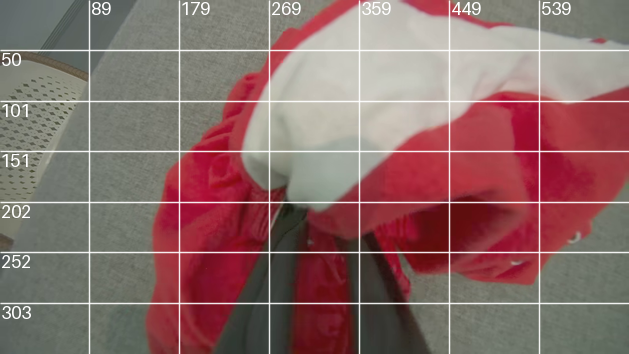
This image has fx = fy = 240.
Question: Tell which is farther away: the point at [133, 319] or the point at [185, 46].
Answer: The point at [185, 46]

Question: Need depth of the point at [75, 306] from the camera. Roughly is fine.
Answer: 10 centimetres

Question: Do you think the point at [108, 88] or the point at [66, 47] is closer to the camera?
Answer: The point at [108, 88]

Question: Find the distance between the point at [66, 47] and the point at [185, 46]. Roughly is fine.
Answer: 54 centimetres

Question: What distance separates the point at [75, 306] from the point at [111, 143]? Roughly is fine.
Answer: 8 centimetres

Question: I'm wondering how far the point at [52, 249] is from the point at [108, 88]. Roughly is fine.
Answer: 8 centimetres

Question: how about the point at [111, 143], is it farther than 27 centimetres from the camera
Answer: Nope

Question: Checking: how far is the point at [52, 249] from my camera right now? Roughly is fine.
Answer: 11 centimetres

